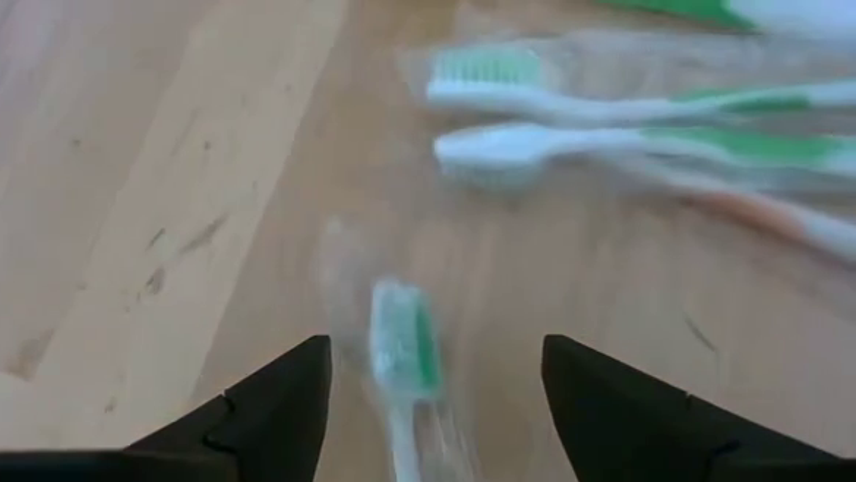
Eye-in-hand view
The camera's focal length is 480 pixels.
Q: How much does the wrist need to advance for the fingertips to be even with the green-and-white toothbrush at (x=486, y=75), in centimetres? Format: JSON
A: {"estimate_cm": 5.8}
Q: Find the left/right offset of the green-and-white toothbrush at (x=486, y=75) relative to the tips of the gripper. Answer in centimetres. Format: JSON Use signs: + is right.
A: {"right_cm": 1.8}
